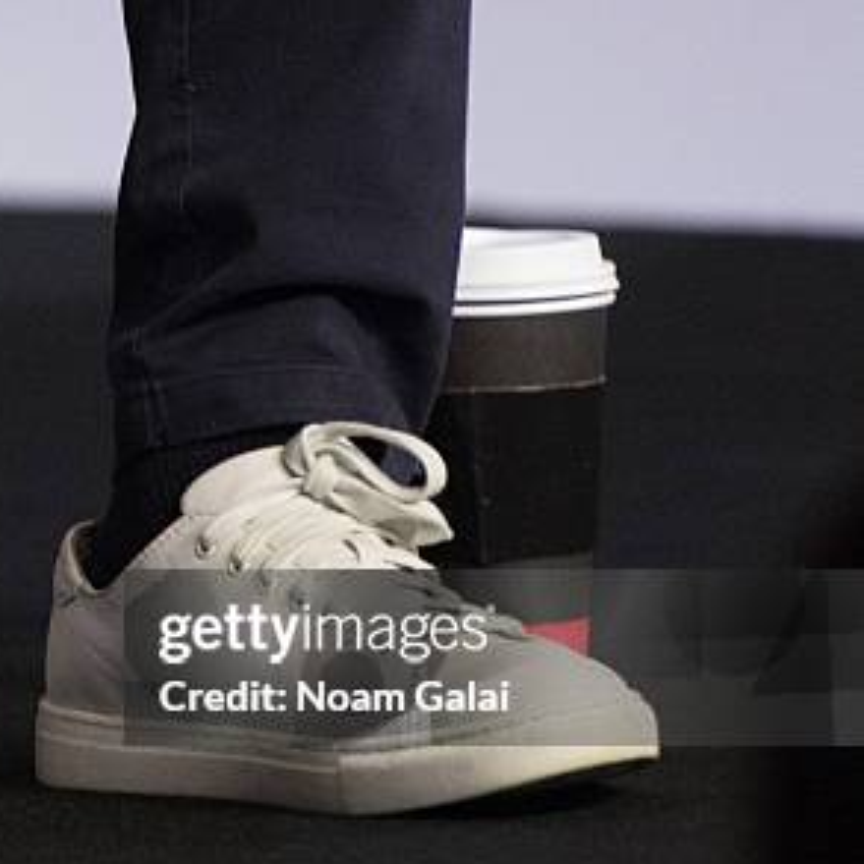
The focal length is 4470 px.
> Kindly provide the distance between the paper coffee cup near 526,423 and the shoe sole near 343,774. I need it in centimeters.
about 33.2 cm
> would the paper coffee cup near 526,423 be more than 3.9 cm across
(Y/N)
Y
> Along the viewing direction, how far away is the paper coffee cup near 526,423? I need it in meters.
about 2.295 m
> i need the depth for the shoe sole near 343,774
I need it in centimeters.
about 202.9 cm
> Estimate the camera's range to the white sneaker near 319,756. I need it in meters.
about 2.038 m
